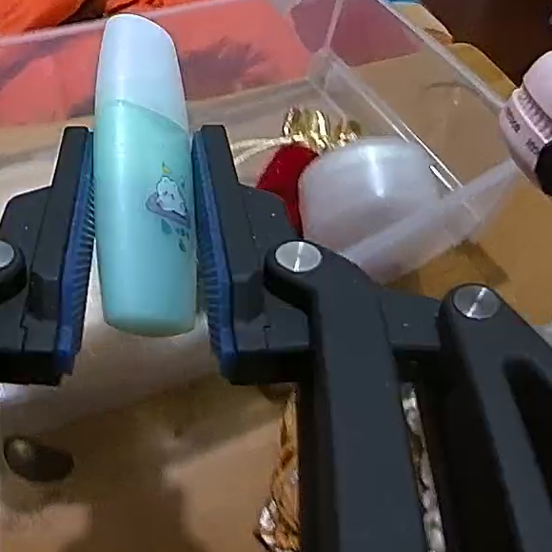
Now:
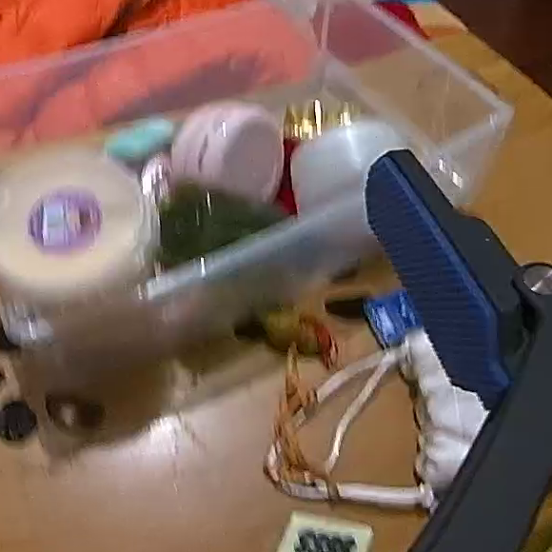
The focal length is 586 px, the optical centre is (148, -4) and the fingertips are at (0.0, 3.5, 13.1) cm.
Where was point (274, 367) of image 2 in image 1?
[269, 417]
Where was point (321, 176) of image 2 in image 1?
[333, 199]
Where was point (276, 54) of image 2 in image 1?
[271, 46]
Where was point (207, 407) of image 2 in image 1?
[193, 461]
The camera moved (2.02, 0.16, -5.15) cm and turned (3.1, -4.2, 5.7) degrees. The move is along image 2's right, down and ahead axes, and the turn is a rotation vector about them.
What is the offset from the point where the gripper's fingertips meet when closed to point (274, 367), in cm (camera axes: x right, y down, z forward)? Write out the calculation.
Same point in image 1: (269, 417)
Lens distortion: too large to triangulate
Estimated depth ≈ 22.4 cm
Right of the camera ≈ 5.8 cm
Down from the camera ≈ 17.0 cm
Offset = (right, down, depth) - fingertips = (5.8, 17.0, 22.4) - (0.0, 3.5, 13.1) = (5.8, 13.5, 9.3) cm
Between the fingers? no
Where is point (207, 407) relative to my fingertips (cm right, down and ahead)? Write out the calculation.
Same point in image 1: (193, 461)
Lens distortion: too large to triangulate
Estimated depth ≈ 20.9 cm
Right of the camera ≈ 2.6 cm
Down from the camera ≈ 18.0 cm
Offset = (right, down, depth) - fingertips = (2.6, 18.0, 20.9) - (0.0, 3.5, 13.1) = (2.6, 14.5, 7.8) cm
Between the fingers? no
